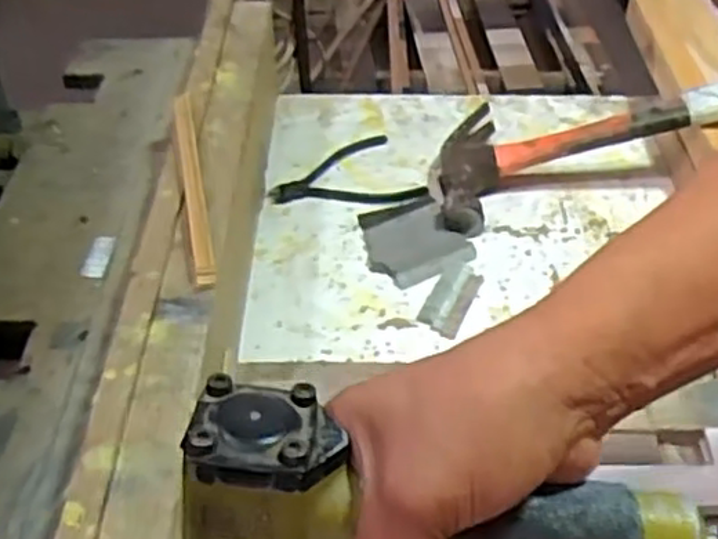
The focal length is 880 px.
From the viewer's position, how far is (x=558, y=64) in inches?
83.35

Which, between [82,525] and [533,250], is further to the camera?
[533,250]

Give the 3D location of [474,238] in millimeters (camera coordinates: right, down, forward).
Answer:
(84, -23, 633)

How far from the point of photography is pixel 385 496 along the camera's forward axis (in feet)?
0.881

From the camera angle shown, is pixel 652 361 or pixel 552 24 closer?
pixel 652 361

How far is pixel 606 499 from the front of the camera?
0.293 metres

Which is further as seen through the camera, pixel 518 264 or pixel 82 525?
pixel 518 264

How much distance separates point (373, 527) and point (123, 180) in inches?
15.56

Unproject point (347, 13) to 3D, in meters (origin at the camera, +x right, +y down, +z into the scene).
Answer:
(-0.030, -0.661, 2.261)

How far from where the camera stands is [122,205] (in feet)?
1.908

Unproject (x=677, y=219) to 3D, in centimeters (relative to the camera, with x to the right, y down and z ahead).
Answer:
(10.5, -1.7, 28.7)

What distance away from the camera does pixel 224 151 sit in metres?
0.567

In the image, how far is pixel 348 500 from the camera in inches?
11.40

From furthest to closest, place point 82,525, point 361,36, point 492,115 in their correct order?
point 361,36
point 492,115
point 82,525

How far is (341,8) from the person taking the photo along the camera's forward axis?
227.2 cm

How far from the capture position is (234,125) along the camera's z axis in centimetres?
58.9

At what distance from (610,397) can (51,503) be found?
271mm

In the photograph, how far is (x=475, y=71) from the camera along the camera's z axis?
2086 millimetres

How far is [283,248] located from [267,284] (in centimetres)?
3.9

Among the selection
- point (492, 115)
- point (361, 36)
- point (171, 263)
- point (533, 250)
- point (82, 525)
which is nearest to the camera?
point (82, 525)

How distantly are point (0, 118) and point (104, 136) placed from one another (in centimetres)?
13.7

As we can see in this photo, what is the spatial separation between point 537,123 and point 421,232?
0.190 metres

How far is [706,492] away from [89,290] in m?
0.362
